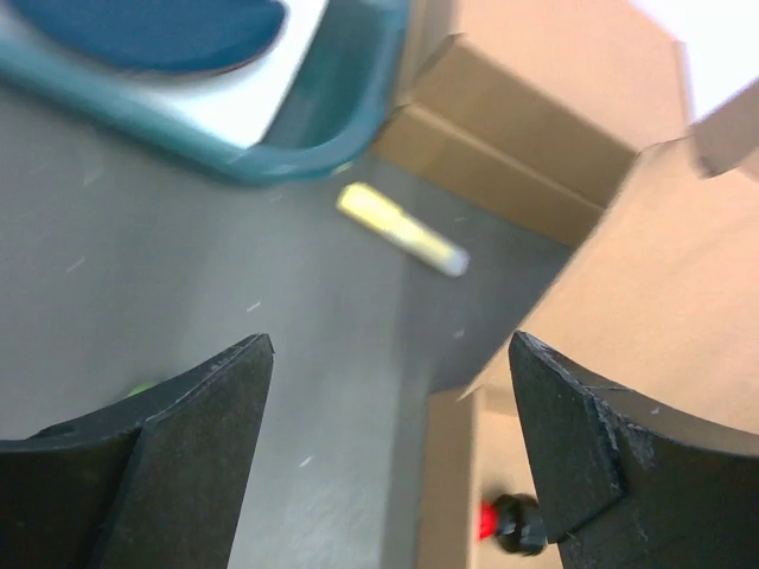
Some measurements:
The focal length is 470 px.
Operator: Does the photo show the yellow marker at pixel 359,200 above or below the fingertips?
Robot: The yellow marker at pixel 359,200 appears above the fingertips in the photo.
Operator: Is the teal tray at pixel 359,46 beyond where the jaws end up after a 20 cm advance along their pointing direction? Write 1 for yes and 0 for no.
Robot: 1
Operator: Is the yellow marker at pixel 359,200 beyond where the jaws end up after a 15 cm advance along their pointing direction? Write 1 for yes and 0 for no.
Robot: 1
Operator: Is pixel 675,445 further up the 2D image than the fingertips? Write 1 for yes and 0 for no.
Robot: 0.
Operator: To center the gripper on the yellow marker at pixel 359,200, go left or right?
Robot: left
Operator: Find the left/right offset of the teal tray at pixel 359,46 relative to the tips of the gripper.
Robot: Close to 2.3 cm to the left.
